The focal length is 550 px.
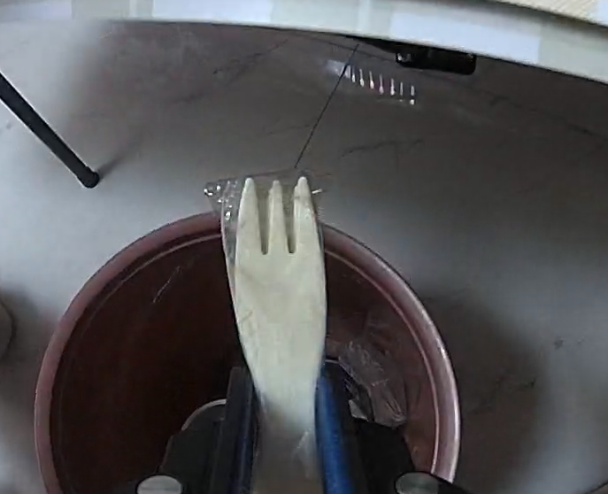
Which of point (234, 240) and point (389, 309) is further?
point (389, 309)

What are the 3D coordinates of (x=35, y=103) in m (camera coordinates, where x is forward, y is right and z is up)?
(0.739, -0.406, 0.220)

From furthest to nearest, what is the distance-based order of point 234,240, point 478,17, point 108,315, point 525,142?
1. point 525,142
2. point 108,315
3. point 234,240
4. point 478,17

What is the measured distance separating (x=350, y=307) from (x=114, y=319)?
0.172 m

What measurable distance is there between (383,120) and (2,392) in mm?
590

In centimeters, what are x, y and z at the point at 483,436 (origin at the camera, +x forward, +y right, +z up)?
(51.9, 18.6, -19.4)

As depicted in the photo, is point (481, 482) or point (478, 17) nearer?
point (478, 17)

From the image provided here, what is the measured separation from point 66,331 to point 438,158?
457 mm

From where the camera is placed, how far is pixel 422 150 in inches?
24.70

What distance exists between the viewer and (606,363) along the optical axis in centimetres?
52.0

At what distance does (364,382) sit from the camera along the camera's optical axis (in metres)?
0.469

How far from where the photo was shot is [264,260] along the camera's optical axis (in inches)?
5.22

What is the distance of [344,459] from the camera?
87 millimetres

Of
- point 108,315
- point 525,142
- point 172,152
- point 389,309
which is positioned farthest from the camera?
point 172,152

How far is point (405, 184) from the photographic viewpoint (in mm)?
615

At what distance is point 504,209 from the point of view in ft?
1.937

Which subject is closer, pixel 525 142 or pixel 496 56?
pixel 496 56

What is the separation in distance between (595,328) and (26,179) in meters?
0.751

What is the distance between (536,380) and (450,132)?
0.303m

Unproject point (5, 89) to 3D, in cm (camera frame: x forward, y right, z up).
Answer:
(46.9, -29.5, 15.8)

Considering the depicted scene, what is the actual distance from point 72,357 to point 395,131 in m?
0.456

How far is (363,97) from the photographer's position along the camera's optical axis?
0.661 meters

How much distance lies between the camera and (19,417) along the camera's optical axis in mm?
591
